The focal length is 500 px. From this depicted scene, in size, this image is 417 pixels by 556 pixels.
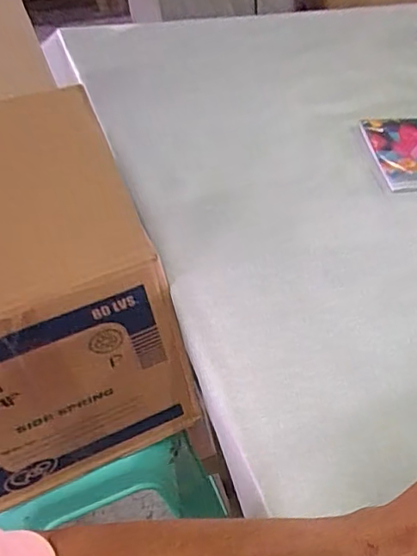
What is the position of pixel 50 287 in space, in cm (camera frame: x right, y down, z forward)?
(-12.5, 1.6, 47.5)

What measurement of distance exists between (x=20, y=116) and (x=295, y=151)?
0.38 metres

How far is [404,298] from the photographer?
0.49 m

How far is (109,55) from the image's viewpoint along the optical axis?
0.87 m

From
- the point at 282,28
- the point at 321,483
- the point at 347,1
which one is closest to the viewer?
the point at 321,483

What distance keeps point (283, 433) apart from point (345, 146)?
0.44 meters

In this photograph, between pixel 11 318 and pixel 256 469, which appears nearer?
pixel 256 469

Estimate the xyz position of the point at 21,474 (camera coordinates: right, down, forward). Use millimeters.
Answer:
(-208, 231, 606)

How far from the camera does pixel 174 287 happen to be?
523mm

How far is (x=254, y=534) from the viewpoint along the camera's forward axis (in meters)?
0.26

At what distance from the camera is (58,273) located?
0.47 metres

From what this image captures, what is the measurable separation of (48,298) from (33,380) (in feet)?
0.33

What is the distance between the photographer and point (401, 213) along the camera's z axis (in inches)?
22.92

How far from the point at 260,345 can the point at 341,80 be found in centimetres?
51.3

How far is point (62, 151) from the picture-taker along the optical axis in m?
0.45

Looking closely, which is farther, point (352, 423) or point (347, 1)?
point (347, 1)

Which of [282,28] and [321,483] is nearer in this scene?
[321,483]

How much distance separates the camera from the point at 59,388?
0.55 meters

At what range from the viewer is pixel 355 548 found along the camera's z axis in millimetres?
218

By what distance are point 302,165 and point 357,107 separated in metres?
0.14

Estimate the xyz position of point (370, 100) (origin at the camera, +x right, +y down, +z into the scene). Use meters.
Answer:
(0.233, -0.239, 0.741)

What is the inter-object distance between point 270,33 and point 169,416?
63.4 cm

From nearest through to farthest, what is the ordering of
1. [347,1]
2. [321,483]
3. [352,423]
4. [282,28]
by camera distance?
[321,483]
[352,423]
[282,28]
[347,1]
